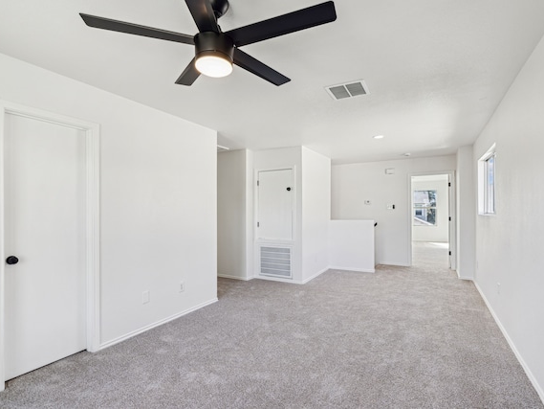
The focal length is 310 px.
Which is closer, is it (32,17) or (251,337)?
(32,17)

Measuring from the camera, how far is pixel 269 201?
551 centimetres

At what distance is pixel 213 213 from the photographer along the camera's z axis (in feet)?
13.7

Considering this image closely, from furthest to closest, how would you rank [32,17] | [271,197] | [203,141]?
[271,197] > [203,141] > [32,17]

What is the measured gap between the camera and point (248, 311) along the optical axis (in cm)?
378

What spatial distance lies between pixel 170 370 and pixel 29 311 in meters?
1.20

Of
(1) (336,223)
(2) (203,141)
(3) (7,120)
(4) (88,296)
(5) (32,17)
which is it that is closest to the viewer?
(5) (32,17)

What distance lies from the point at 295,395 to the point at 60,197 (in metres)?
2.43

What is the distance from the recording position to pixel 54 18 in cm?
175

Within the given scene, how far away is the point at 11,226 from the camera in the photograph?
2282mm

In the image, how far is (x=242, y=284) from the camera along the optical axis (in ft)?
16.7

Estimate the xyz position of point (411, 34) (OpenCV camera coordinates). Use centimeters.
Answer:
(87, -106, 194)

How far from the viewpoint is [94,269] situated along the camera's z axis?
271 cm

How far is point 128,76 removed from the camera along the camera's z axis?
2506mm

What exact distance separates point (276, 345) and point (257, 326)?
19.9 inches

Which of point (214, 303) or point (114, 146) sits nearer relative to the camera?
point (114, 146)

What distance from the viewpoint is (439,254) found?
27.4ft

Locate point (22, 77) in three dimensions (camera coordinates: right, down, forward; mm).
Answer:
(-1879, -957, 2268)

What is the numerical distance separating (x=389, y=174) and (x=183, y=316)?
17.3ft

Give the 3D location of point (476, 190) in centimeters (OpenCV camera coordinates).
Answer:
(315, -22, 481)

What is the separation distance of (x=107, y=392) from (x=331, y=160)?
5.81 metres

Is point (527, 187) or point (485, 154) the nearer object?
point (527, 187)

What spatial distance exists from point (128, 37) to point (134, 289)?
2276 mm
